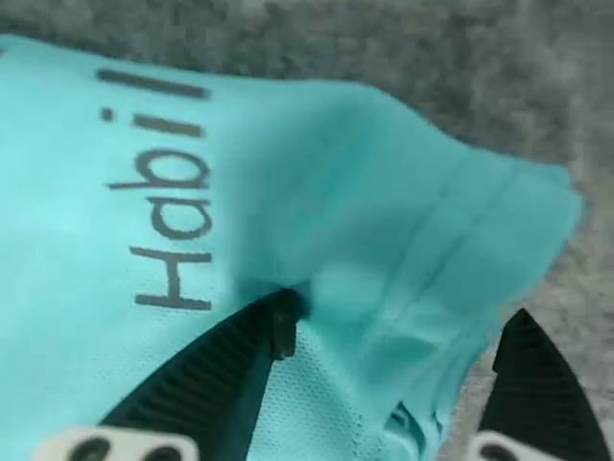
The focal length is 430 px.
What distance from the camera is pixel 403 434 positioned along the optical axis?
130mm

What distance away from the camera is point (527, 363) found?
9.6cm

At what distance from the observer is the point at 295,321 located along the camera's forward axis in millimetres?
124

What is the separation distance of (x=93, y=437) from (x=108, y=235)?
0.061 meters

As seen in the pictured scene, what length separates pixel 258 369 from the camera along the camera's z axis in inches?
4.20

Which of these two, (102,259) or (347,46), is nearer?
(347,46)

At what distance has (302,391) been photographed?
5.17 inches

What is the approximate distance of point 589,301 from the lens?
12.5 centimetres

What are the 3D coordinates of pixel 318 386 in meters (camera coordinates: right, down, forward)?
(0.005, 0.048, 0.131)

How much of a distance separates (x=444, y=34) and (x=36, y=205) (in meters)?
0.106

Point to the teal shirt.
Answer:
(288, 193)

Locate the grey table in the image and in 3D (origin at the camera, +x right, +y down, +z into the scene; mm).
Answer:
(480,67), at (37, -33, 91)

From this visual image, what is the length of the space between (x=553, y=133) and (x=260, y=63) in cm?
6.7

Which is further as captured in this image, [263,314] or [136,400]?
[263,314]

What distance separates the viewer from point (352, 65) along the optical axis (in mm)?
93

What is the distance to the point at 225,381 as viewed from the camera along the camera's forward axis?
0.308ft

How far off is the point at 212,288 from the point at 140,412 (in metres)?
0.049

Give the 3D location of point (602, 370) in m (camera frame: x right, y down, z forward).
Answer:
(0.098, 0.047, 0.142)

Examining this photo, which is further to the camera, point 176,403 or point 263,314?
point 263,314
